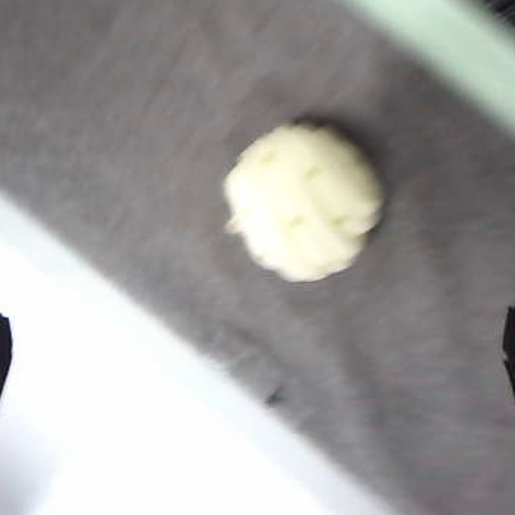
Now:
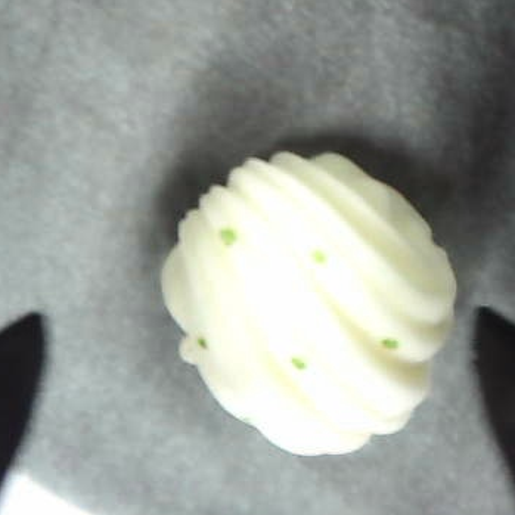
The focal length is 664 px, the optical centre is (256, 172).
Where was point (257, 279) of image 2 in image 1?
[281, 181]
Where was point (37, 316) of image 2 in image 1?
on the gripper
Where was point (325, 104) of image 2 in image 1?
[326, 101]
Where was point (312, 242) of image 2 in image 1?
[310, 167]
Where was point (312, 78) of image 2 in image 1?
[320, 89]
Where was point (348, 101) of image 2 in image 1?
[338, 101]
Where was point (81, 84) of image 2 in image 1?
[196, 74]
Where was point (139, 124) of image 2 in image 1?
[223, 100]
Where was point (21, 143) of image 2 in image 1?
[157, 101]
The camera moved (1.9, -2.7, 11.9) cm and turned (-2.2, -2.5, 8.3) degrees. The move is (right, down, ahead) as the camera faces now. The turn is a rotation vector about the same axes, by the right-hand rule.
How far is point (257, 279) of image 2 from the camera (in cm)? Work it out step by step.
In image 1: (281, 181)
Lens distortion: small
With the camera's turn undone = (281, 181) rotated by (2.2, 2.5, -8.3) degrees = (309, 150)
Shift in y = 150 - 279 = -129 px
Pixels from centre = 150 - 172 = -22 px
Depth = (focal length * move down - pixels from centre * move ahead) / shift = (664 * (-2.7) - (-22) * 11.9) / (-129) = (-1792.8 - (-261.8)) / (-129) = -1531 / (-129) = 11.9 cm
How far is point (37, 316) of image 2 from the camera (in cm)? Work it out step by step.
In image 1: it moves with the camera, so can't triangulate
Depth by eye ≈ 12.1 cm
